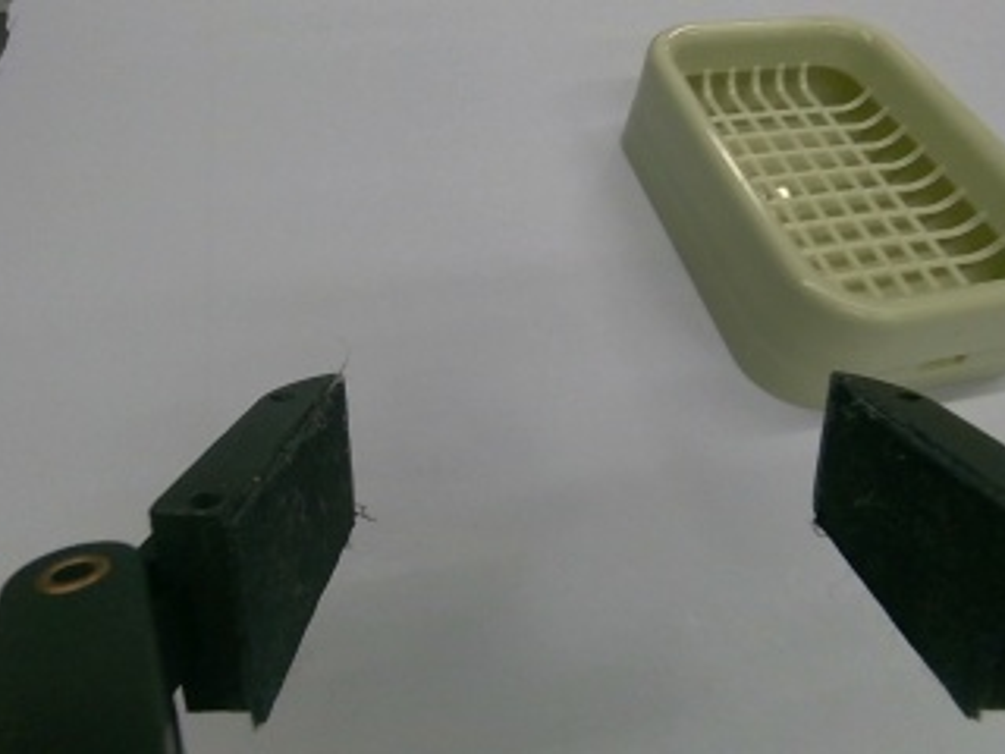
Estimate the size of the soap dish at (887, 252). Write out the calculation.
Real span ≈ 13.1 cm
Opposite edges: (657, 40), (990, 373)
Apparent span = √((990 - 657)² + (373 - 40)²) = 471 px
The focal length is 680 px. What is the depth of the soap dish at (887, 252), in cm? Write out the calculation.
Distance from the camera = focal length · real span / apparent span = 680 · 13.1 / 471 = 18.9 cm
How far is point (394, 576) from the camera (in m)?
0.14
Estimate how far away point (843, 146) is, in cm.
20.7
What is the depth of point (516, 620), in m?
0.14
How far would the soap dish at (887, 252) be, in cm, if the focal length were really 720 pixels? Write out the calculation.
Distance from the camera = focal length · real span / apparent span = 720 · 13.1 / 471 = 20.0 cm
